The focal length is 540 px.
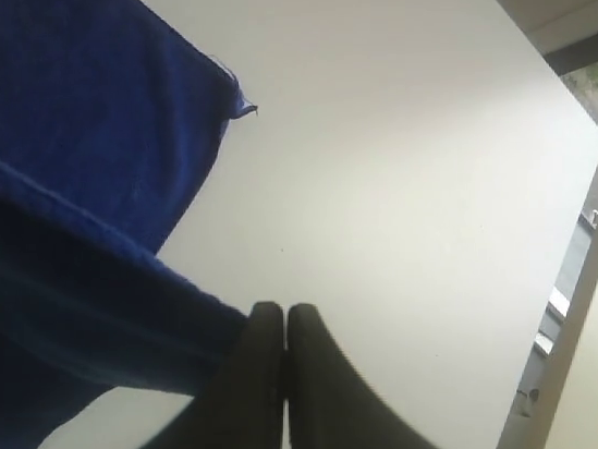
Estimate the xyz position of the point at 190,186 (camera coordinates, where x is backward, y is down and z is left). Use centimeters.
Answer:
(-36.0, -2.5, 7.4)

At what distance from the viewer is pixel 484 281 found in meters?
0.49

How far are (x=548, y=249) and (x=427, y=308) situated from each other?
173 millimetres

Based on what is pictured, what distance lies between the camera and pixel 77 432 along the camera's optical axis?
31.0cm

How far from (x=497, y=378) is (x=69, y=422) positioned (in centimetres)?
35.5

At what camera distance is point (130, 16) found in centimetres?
34.0

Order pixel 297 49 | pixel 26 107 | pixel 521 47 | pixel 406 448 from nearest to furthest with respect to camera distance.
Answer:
pixel 406 448 → pixel 26 107 → pixel 297 49 → pixel 521 47

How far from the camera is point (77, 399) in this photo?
1.012ft

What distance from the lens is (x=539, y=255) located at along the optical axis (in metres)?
0.54

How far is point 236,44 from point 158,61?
0.07 metres

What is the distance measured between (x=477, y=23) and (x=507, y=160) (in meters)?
0.14

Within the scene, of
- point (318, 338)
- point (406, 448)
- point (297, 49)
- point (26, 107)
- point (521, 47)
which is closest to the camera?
point (406, 448)

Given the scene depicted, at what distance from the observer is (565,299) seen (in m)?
0.61

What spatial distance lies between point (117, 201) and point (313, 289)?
155 mm

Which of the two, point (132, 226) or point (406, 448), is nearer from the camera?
point (406, 448)

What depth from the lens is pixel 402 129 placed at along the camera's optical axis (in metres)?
0.47

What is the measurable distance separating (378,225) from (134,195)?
19.8 cm

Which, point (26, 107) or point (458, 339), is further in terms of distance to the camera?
point (458, 339)

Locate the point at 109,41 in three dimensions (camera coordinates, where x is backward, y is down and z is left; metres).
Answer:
(-0.331, -0.114, 0.119)

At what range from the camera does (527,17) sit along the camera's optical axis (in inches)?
38.13

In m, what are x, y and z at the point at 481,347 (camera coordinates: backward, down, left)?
(-0.484, 0.107, -0.160)

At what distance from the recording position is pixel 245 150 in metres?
0.39
